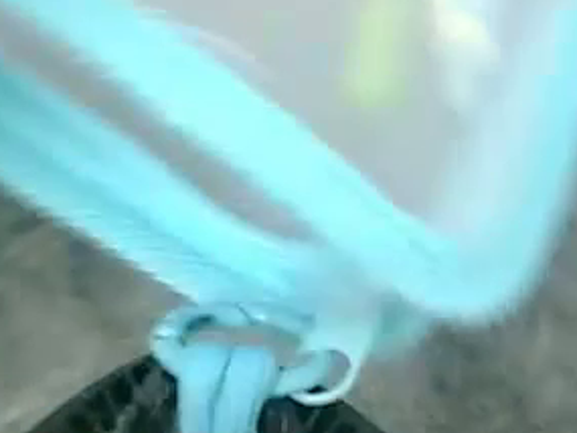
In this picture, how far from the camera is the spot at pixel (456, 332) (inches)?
9.0

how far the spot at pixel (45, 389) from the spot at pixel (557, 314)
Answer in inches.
5.0

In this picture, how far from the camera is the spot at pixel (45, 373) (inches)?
8.3

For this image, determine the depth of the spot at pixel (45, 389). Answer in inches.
8.3

